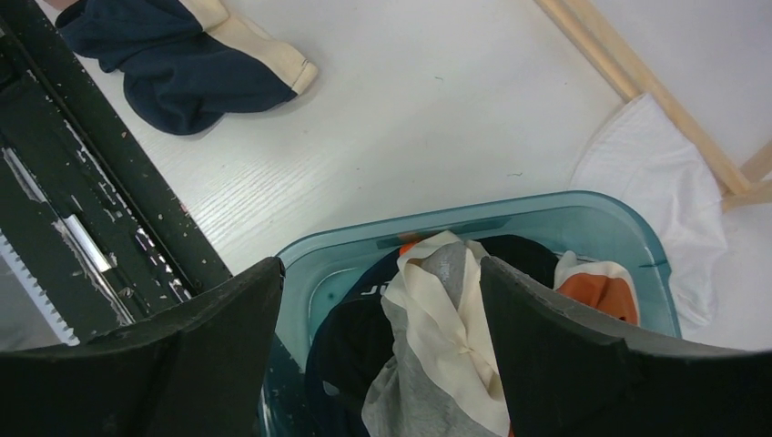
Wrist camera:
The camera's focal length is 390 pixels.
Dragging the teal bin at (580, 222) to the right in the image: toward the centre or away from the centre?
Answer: Away from the centre
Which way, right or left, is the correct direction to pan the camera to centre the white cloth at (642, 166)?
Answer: Right
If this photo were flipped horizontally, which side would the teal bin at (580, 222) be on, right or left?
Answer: Left
